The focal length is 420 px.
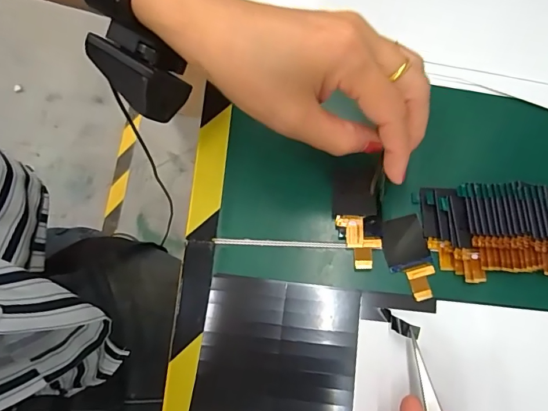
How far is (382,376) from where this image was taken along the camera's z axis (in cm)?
23.2

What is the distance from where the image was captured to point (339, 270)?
0.255 metres

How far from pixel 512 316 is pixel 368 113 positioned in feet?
0.495

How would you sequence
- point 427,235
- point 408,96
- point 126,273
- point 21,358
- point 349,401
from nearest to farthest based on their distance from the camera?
point 408,96 → point 349,401 → point 427,235 → point 21,358 → point 126,273

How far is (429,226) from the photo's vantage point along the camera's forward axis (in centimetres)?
25.5

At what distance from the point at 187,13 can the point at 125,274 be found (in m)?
0.324

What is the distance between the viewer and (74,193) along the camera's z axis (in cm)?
110.8

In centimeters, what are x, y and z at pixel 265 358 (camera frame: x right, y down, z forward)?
(-0.4, 8.8, 23.9)

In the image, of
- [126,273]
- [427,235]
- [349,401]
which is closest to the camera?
[349,401]

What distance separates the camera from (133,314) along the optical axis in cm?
43.9

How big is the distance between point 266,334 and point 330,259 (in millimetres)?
59

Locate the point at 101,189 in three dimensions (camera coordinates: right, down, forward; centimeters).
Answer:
(-42.6, -3.8, 110.5)

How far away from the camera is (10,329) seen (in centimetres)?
25.6

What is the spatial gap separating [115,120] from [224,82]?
1.056 meters

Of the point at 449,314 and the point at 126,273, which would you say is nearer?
the point at 449,314

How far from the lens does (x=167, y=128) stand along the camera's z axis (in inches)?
44.55

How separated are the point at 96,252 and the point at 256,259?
0.246 metres

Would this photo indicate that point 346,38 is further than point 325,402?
No

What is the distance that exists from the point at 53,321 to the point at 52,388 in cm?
8.8

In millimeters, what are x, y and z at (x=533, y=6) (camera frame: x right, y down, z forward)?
(195, -149, 305)

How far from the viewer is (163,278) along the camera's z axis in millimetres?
490

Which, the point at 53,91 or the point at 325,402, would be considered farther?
the point at 53,91

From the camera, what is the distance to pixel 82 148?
1.165 m
